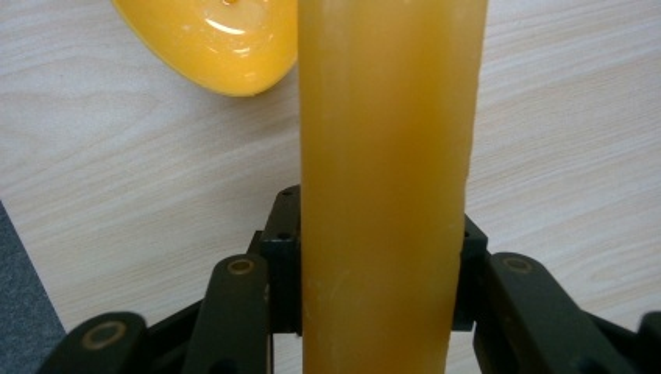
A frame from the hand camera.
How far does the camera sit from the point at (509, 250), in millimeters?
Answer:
205 millimeters.
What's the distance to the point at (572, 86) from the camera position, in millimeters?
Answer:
197 millimeters.
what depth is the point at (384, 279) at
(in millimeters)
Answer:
66 millimeters.
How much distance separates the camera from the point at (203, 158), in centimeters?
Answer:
17.8 centimeters.
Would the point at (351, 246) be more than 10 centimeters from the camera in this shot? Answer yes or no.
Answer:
No.
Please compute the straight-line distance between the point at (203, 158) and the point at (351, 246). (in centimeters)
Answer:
13.6 centimeters.
